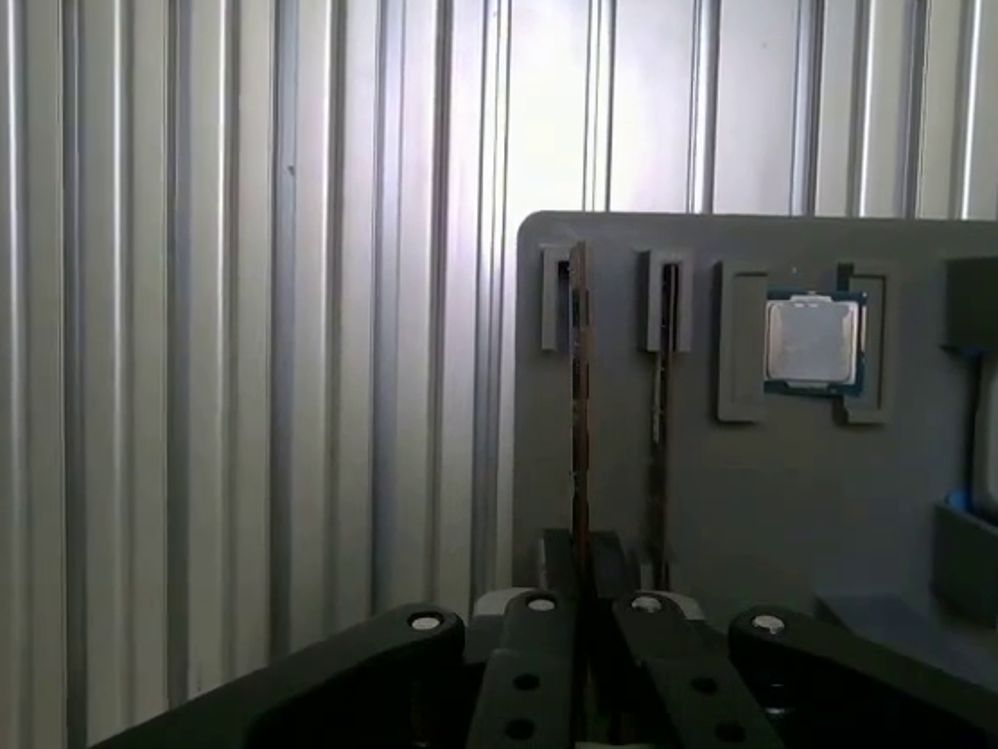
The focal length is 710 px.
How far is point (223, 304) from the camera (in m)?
0.27
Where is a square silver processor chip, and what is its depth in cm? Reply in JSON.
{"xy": [810, 329], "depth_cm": 25.1}
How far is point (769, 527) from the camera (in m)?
0.26
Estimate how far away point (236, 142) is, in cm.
26.2
